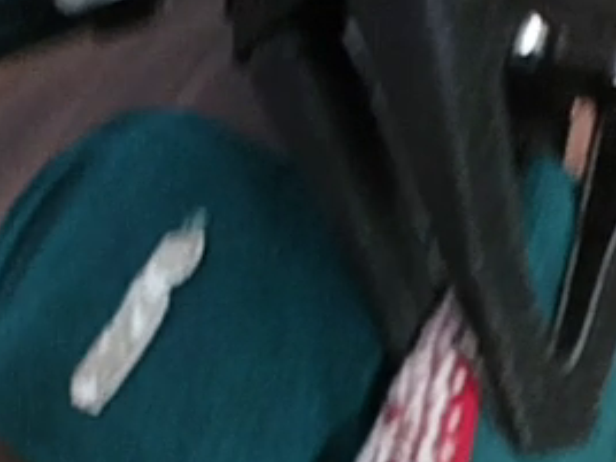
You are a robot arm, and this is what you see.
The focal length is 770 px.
Q1. What's the camera depth reading for the point at (306, 410) in m? Just the number.
A1. 0.140

Q2. Distance from the point at (99, 398) to the point at (306, 410) in m? Just the number.
A2. 0.039

Q3. The point at (334, 272): less than 0.2 metres from camera? True or false?
A3. true

Q4. What depth would a depth sensor at the camera report for the point at (407, 240) in m? Just the number.
A4. 0.133

